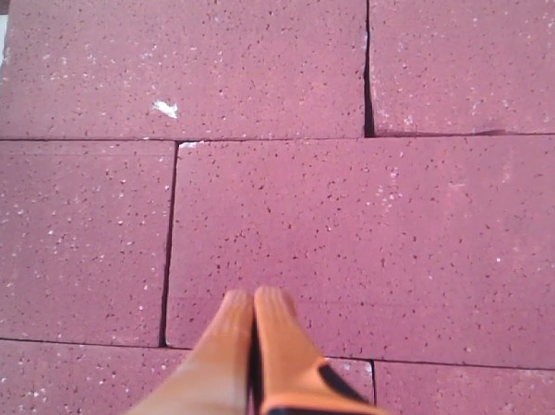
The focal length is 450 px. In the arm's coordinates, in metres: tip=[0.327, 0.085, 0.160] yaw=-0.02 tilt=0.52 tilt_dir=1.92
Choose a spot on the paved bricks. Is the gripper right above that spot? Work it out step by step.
Paved bricks: pixel (352, 222)
Where the gripper would land: (299, 291)
Offset right in the image ≈ 0.028 m
Offset up in the image ≈ 0.038 m
Image right, in the arm's axes = (cos(yaw), sin(yaw)) = (cos(-0.02), sin(-0.02)) = (1.000, -0.020)
Image up, in the arm's axes = (-sin(yaw), cos(yaw)) = (0.020, 1.000)
Move = offset right × image right + offset up × image up = 0.028 × (1.000, -0.020) + 0.038 × (0.020, 1.000) = (0.029, 0.037) m
Target = tip + move = (0.327, 0.085) + (0.029, 0.037) = (0.356, 0.122) m
Distance to move = √(0.029² + 0.037²) = 0.047 m
Lined up (within 0.02 m)? 0.047 ≥ 0.02, so no
